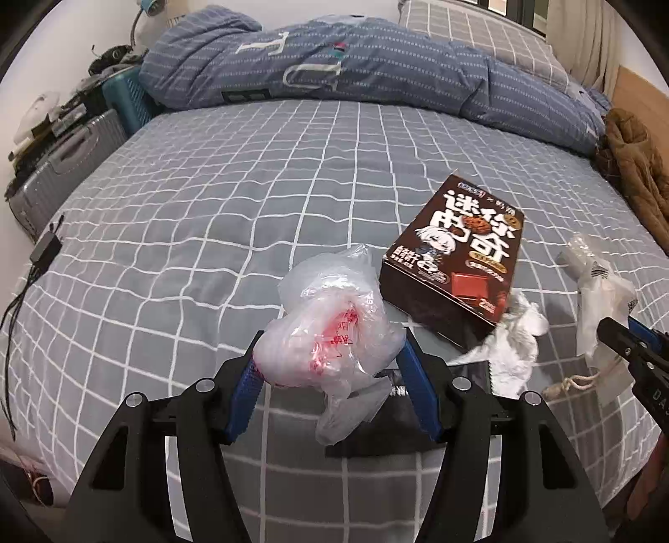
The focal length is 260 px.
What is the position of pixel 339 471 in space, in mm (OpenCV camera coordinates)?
(5, 118, 121)

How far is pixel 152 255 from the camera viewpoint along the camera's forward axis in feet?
0.759

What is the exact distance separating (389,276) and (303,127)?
0.406 m

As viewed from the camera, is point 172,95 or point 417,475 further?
point 172,95

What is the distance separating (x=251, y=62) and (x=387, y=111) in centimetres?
39.9

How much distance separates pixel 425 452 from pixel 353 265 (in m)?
0.131

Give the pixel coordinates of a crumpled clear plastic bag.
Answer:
(330,330)

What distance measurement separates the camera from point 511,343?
15.6cm

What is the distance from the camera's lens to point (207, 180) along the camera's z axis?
1.048ft

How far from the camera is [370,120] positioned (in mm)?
472

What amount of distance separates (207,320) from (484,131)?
0.719 m

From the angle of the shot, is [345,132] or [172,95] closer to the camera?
[345,132]

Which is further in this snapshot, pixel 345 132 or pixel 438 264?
pixel 345 132

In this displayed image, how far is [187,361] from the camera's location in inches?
6.42

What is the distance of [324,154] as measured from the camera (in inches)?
14.07

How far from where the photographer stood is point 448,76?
0.445 meters

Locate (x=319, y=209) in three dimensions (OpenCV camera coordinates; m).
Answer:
(-0.013, -0.068, 0.262)

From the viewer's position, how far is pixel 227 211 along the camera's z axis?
0.264 meters
